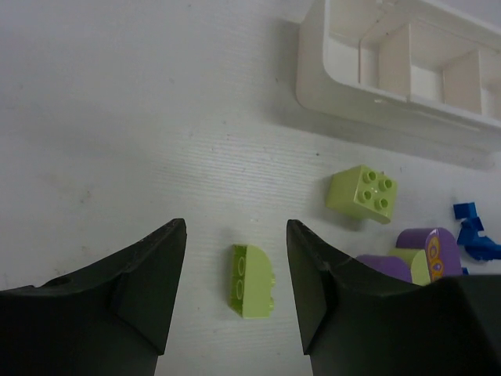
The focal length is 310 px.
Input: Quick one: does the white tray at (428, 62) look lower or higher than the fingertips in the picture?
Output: The white tray at (428, 62) is higher in the picture.
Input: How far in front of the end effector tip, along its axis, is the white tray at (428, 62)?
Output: Estimated 22.0 centimeters.
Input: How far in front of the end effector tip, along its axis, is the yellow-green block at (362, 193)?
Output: Estimated 5.9 centimeters.
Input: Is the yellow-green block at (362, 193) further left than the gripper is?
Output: no
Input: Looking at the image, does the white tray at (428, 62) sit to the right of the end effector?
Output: yes
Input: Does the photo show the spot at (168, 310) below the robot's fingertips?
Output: Yes.
